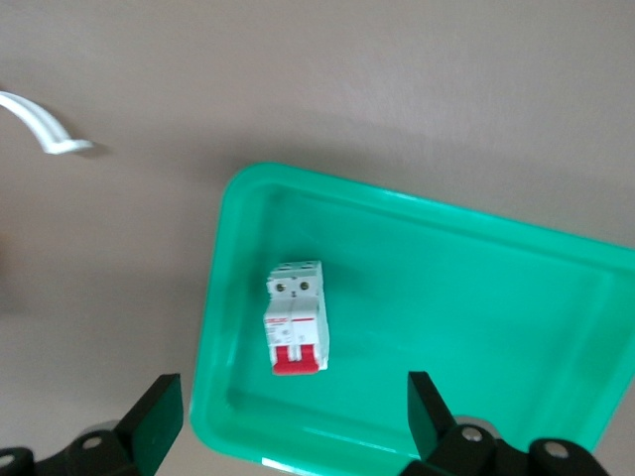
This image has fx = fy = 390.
Question: What's the depth to the green tray located at (417,208)? I need it in m. Roughly is fine. Digits only.
Answer: 0.27

Question: What is the depth value of pixel (91,289)? I need it in m. Roughly is fine. Digits only.
Answer: 0.34

Question: From the viewpoint of this shot, is the circuit breaker located at (296,317) under 0.1m away? (yes/no)
Answer: No

Question: distance from camera to the white curved clip located at (40,128)? I need it in m. Roughly is fine. Digits only.
Answer: 0.28

Question: How long would a straight line from the circuit breaker located at (296,317) to the white curved clip located at (40,128) be? I need it in m. Roughly is fine. Digits only.
Answer: 0.24

Question: Quick one: depth of pixel (25,196)? I need it in m. Roughly is fine. Digits only.
Answer: 0.32

